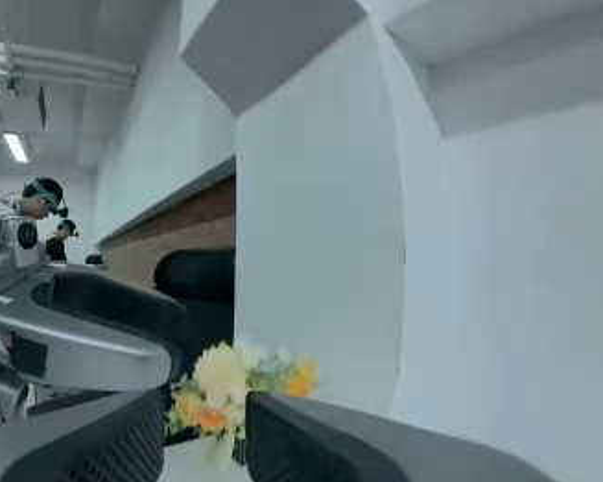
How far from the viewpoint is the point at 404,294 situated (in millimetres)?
366

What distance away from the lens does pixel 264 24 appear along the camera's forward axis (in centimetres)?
46.3

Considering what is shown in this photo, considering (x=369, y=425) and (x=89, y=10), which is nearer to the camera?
(x=369, y=425)

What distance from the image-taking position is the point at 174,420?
0.29m

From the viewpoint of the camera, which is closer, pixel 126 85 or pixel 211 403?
pixel 211 403

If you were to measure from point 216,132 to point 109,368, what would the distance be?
3.042 ft

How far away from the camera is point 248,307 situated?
0.60m

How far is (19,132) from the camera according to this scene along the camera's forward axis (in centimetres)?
237.8

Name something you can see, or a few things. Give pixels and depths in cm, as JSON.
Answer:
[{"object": "flowers", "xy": [229, 392], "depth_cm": 29.4}]

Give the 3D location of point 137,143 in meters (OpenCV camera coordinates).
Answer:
(-1.194, -0.779, 1.798)

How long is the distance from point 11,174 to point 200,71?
5.64m

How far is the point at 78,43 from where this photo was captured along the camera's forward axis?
5.940 ft

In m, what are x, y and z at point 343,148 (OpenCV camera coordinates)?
(0.070, -0.143, 0.445)

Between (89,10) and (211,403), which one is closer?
(211,403)

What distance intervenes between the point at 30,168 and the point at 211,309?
18.256ft

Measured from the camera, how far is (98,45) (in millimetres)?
1828

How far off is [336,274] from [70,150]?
5398 mm

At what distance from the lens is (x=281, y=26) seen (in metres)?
0.46
